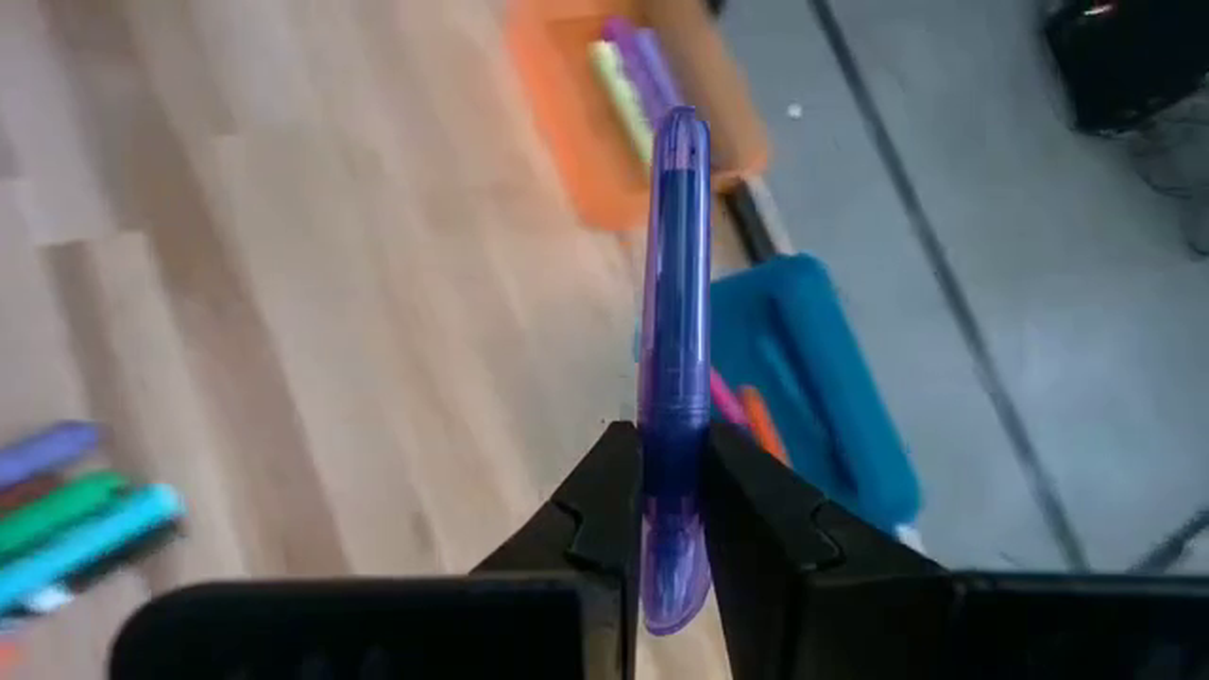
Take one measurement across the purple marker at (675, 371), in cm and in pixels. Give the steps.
Actual size: about 1.1 cm
Edge pixels: (641, 371), (709, 371)
Apparent size = 709 - 641 = 68 px
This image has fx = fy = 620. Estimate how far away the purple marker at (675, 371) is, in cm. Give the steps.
Distance from the camera = focal length * actual size / apparent size = 620 * 1.1 / 68 = 10.0 cm
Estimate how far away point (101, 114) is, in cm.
33.5
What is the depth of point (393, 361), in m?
0.359
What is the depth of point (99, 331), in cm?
31.0
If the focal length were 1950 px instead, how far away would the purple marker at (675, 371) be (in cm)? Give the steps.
Distance from the camera = focal length * actual size / apparent size = 1950 * 1.1 / 68 = 31.5 cm
